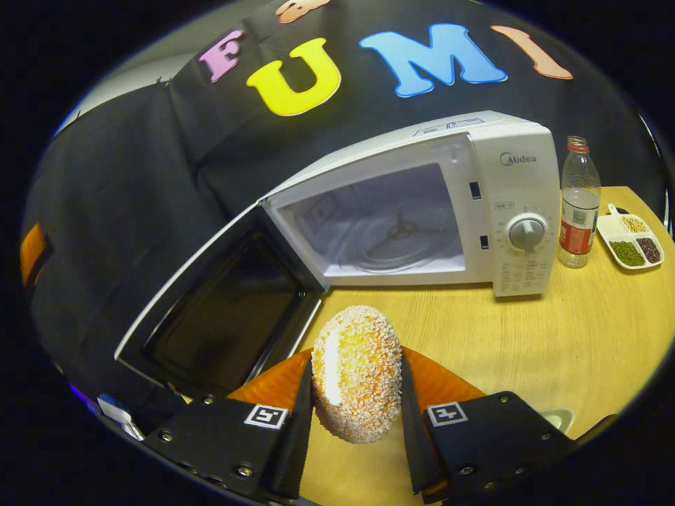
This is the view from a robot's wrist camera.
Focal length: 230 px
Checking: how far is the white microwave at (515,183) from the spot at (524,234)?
2.4 inches.

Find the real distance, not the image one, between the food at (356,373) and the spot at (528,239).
8.4 inches.

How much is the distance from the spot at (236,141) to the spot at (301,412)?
35.4 inches.

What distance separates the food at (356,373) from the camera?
3.8 inches.

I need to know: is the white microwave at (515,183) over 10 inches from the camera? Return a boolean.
False

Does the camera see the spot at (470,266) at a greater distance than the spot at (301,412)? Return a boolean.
True

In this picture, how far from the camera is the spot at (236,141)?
26.9 inches.

